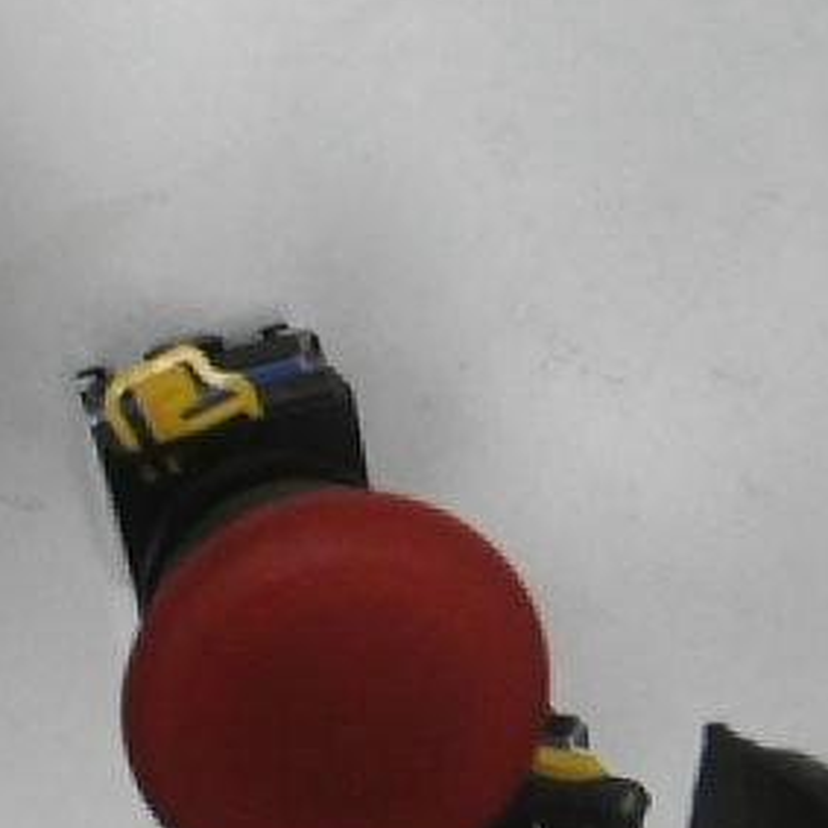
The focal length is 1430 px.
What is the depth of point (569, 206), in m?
0.192
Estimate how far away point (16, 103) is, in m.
0.176
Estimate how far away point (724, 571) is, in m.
0.214
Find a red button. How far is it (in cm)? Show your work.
Pixel: (337, 674)
Endpoints: (127, 691), (545, 691)
Size in the image = 545 - 127 = 418 px
Actual size ~ 3.7 cm
Depth = focal length * actual size / size in the image = 1430 * 3.7 / 418 = 12.7 cm
